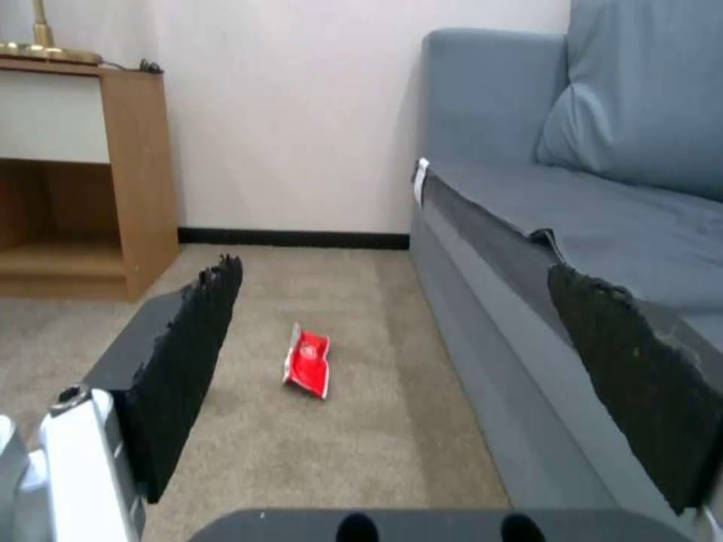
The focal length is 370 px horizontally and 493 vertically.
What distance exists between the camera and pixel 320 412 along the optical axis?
0.709 meters

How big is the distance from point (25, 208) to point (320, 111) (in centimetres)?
92.3

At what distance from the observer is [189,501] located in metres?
0.542

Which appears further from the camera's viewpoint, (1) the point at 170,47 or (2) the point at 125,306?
(1) the point at 170,47

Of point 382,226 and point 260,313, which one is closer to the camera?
point 260,313

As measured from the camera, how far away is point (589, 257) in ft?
1.356

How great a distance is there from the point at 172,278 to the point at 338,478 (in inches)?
31.31

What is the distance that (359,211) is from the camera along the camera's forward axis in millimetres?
1384

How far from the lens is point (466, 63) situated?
1.123 metres

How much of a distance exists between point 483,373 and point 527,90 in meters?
0.789

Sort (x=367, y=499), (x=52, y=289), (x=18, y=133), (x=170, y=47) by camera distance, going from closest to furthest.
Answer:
(x=367, y=499), (x=18, y=133), (x=52, y=289), (x=170, y=47)

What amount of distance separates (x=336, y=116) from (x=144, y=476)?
50.98 inches

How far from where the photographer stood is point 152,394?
2.83 inches

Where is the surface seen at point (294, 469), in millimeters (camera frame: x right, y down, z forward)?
(-113, 246, 602)

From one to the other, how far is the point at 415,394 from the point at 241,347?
40.9 cm

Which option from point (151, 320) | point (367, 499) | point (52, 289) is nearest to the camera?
point (151, 320)

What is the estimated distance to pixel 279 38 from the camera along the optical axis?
3.971 feet

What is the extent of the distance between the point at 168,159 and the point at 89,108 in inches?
12.83

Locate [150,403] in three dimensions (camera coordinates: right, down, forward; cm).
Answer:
(-4.2, 2.0, 7.1)

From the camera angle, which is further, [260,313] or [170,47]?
[170,47]

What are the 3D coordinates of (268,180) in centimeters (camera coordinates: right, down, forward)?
(-34.1, -24.6, 132.5)

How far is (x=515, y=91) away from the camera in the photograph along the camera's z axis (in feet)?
3.711

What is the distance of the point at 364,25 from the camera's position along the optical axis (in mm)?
1220
